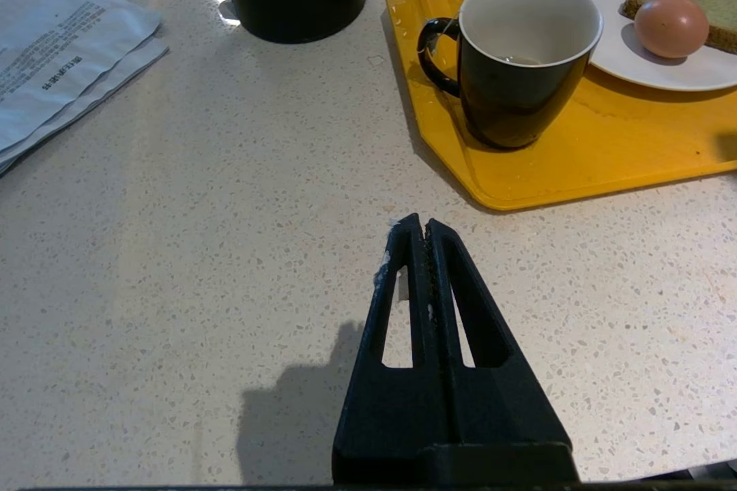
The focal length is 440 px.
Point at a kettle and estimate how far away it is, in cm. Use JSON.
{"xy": [286, 21], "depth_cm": 40.9}
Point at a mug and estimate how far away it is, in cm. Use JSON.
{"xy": [525, 39], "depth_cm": 33.4}
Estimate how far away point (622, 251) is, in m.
0.318
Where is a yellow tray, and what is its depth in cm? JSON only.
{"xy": [634, 137], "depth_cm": 36.1}
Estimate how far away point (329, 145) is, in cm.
37.3
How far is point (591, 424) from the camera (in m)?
0.271
